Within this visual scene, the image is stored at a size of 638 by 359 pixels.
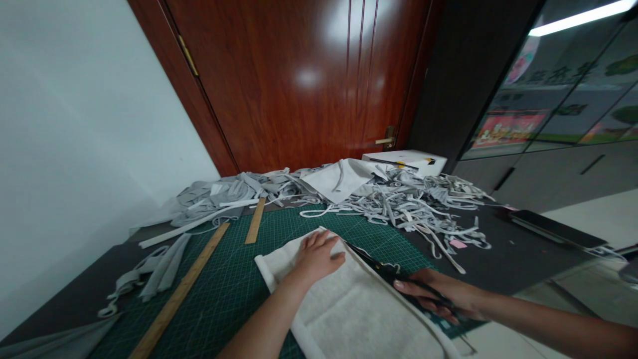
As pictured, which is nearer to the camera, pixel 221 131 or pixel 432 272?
pixel 432 272

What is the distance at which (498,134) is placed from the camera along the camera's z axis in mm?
803

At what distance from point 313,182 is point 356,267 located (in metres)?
0.325

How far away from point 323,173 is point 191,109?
59.7cm

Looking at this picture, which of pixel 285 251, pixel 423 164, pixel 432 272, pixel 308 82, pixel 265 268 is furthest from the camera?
pixel 423 164

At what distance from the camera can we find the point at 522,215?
0.466 meters

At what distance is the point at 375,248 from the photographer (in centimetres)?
38.6

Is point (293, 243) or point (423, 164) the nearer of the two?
point (293, 243)

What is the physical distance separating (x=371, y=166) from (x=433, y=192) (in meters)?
0.273

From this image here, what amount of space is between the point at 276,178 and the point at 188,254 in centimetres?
38.3

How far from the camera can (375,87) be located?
746 millimetres

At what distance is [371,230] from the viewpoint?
1.449 ft

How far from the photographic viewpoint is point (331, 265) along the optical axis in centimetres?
31.4

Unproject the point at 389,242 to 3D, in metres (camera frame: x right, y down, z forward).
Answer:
(0.164, 0.213, 0.401)

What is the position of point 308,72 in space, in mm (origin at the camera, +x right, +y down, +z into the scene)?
(-68, -589, 643)

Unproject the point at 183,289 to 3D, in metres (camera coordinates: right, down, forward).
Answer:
(-0.270, 0.277, 0.301)

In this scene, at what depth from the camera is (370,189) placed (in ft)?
1.830

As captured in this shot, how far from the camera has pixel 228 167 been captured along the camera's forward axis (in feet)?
2.497

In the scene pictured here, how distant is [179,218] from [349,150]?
811mm

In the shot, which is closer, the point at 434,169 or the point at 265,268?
the point at 265,268

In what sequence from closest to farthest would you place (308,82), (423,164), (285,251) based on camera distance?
(285,251)
(308,82)
(423,164)

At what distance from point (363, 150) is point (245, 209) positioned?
734 mm

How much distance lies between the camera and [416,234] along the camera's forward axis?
424 mm
